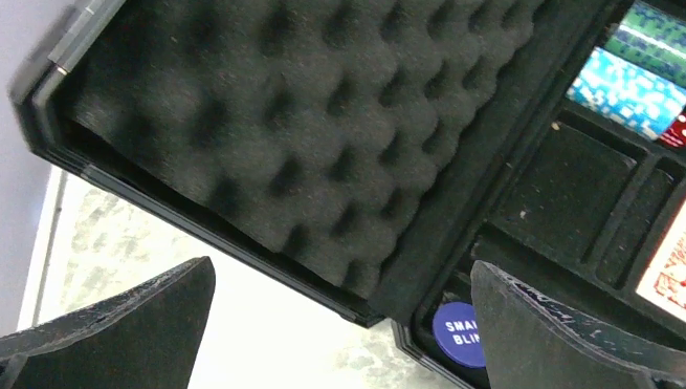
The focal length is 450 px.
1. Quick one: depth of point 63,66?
14.3 centimeters
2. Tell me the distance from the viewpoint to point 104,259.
37.0 centimeters
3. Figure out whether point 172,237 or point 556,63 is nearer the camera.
point 556,63
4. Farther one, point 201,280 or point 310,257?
point 310,257
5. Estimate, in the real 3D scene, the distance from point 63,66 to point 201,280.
7.9 centimeters
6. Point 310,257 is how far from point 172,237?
17.0 centimeters
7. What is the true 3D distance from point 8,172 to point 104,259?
11.8 centimeters
